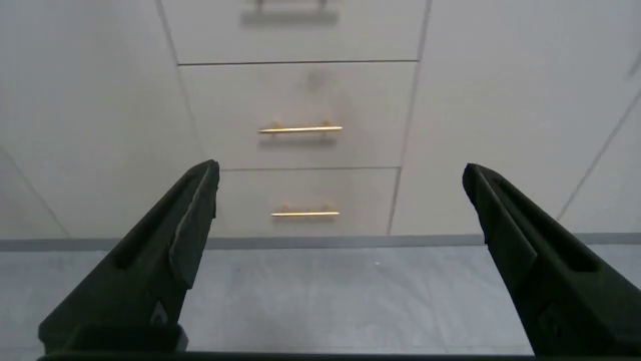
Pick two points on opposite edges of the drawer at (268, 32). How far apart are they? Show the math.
Physical span ≈ 38.8 cm
Edge pixels: (170, 32), (420, 32)
Span in pixels = 420 - 170 = 250 px
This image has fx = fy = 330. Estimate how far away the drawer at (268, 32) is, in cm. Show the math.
Distance = focal length × physical span / span in pixels = 330 × 38.8 / 250 = 51.2 cm
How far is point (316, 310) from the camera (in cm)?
77.8
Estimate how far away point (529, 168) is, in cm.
70.4
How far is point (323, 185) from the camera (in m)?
0.708
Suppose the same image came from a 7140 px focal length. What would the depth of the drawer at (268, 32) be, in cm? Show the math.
Distance = focal length × physical span / span in pixels = 7140 × 38.8 / 250 = 1108.1 cm
